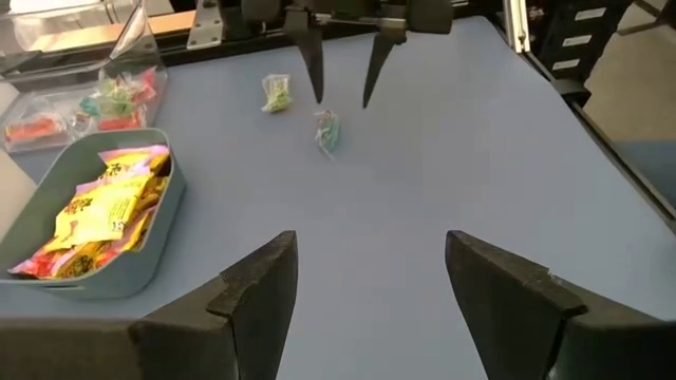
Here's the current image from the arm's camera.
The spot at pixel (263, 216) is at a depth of 0.324 m.
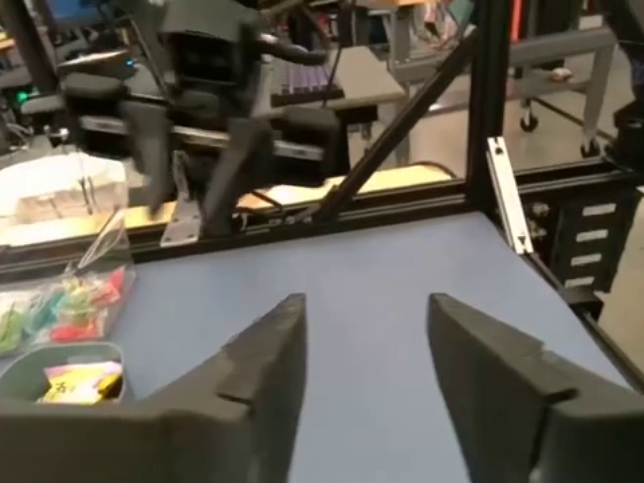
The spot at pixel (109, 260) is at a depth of 0.495 m.
